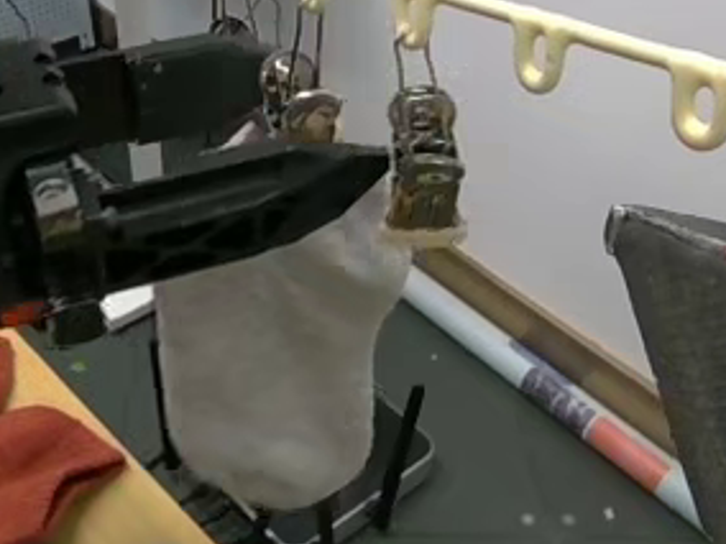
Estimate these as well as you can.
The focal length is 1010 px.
Q: What's the range from the camera to the surface at (627, 430)?
A: 118.2 centimeters
Q: closer to camera: the surface at (724, 289) or the surface at (320, 182)?
A: the surface at (724, 289)
Q: Which is nearest the camera out of the surface at (116, 213) and the surface at (602, 351)?
A: the surface at (116, 213)
Q: how far away is the surface at (21, 174) from the camera in this shot
A: 21.7 centimeters
Q: What's the distance to the surface at (371, 532) from the camera position?
A: 109.1 centimeters
